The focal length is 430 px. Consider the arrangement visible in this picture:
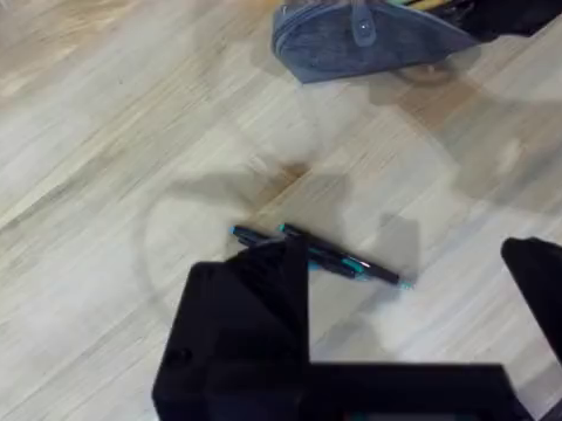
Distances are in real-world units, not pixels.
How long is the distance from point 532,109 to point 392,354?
0.298m

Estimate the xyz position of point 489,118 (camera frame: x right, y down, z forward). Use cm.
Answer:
(22.0, -9.7, 43.6)

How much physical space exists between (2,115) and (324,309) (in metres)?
0.356

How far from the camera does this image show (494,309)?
43.3 cm

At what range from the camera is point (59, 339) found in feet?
1.357

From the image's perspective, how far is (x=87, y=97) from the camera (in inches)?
16.49

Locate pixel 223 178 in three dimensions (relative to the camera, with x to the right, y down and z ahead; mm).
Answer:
(-56, -31, 423)

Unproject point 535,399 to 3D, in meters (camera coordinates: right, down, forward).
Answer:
(0.270, 0.201, 0.433)

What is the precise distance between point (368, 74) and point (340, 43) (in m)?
0.065

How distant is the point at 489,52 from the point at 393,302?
11.10 inches

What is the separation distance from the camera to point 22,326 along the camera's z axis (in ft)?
1.353

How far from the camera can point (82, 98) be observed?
1.374ft

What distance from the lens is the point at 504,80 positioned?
0.438 meters

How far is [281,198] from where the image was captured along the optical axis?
16.74 inches

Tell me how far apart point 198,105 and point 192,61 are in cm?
4.4

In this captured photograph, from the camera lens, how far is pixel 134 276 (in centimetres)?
41.8

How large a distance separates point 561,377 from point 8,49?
0.644 meters

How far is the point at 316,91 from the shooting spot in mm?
429
